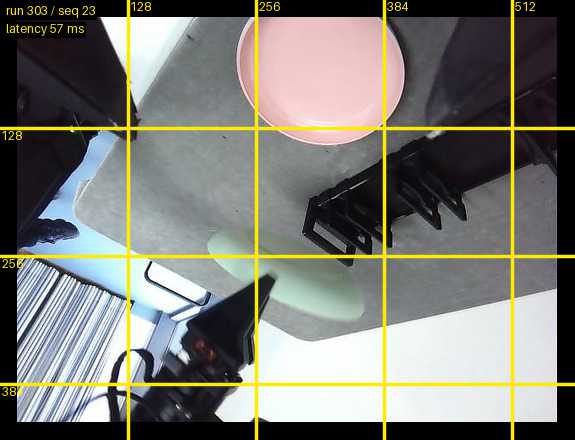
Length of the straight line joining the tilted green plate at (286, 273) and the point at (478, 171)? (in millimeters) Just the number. 338
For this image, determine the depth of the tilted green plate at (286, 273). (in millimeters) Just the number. 412
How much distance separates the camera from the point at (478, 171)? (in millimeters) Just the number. 556
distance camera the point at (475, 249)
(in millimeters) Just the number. 704
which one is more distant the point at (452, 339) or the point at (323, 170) point at (452, 339)
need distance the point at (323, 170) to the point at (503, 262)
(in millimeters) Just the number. 389
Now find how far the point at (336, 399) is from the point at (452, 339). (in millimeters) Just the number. 359
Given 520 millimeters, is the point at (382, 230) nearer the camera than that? no
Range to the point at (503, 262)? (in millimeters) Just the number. 716
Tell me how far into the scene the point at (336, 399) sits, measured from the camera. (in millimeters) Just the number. 1027
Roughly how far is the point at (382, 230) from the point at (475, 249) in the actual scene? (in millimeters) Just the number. 179
